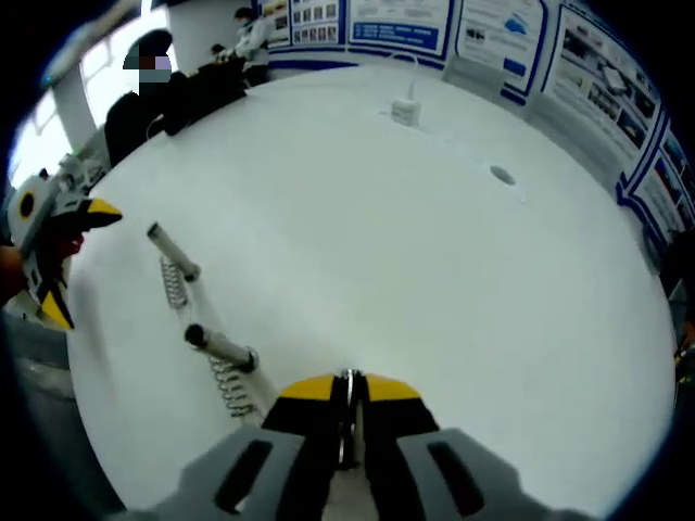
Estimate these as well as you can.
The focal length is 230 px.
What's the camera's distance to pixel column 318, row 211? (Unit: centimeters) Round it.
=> ~19 centimeters
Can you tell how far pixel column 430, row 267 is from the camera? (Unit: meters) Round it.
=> ~0.16 meters
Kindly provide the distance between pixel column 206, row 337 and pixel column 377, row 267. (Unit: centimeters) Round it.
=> ~12 centimeters
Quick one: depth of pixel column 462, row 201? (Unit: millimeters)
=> ~203 millimeters
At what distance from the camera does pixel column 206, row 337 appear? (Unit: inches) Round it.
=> ~3 inches
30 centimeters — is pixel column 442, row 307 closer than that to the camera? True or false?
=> true
